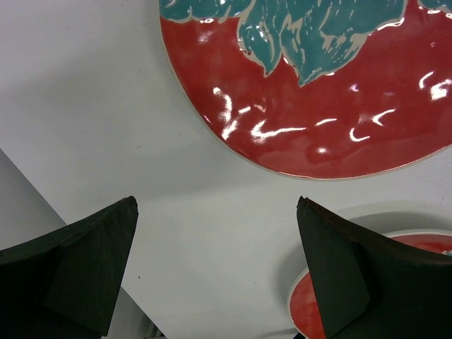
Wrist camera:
How far left or right should I steer the arm to line up with the red plate @ (376,116)?
=> 4.2 in right
What's the approach-axis offset to the red plate @ (376,116) from the fingertips?
=> 2.5 in
